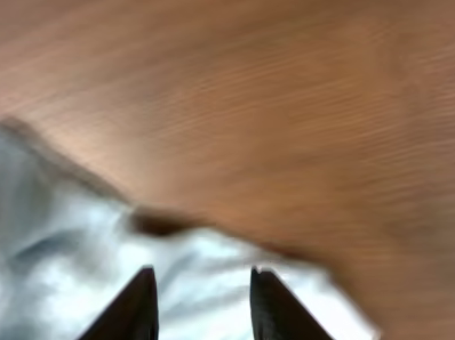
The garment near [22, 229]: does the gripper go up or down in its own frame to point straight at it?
You'd move down.

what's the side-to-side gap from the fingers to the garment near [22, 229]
That's 4.1in left.

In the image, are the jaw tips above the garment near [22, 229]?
No.

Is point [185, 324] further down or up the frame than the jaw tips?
In the frame, point [185, 324] appears further down.

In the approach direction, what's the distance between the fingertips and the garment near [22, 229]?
About 3.6in along the axis.

